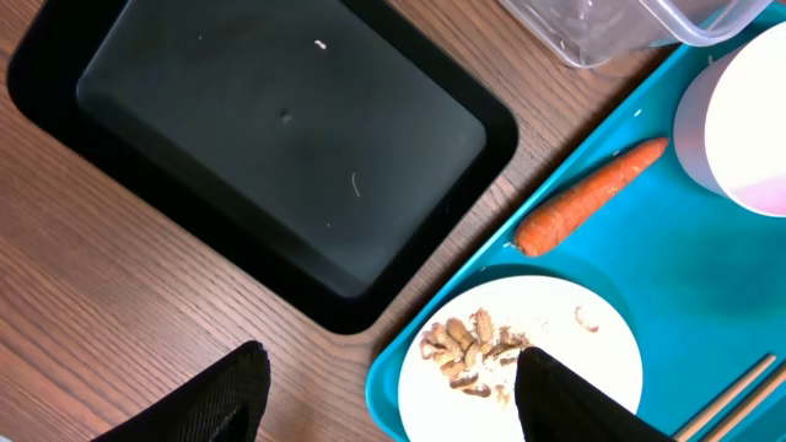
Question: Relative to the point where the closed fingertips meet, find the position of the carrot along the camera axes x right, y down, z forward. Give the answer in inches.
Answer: (4.3, -1.3, 6.9)

